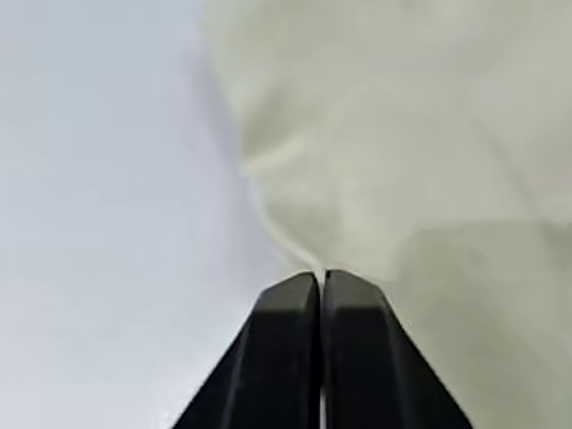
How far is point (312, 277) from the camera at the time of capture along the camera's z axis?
0.09 m

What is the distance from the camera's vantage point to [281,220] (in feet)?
0.42

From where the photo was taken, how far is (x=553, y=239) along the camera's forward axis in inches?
4.54

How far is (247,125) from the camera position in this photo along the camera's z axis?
140 millimetres

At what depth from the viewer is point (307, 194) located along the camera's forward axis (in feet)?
0.43

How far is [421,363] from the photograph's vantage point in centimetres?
6.5

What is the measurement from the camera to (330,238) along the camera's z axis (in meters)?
0.12

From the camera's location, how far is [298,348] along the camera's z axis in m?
0.07

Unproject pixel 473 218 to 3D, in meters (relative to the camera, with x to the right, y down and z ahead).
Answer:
(0.047, 0.001, 0.120)

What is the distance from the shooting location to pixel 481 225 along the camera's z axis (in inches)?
4.69
